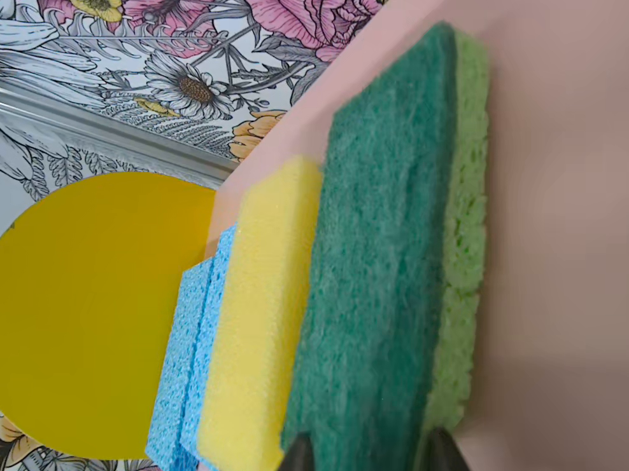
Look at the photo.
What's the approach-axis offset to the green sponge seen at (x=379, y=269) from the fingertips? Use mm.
about 37 millimetres

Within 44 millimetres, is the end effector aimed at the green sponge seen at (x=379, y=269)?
yes

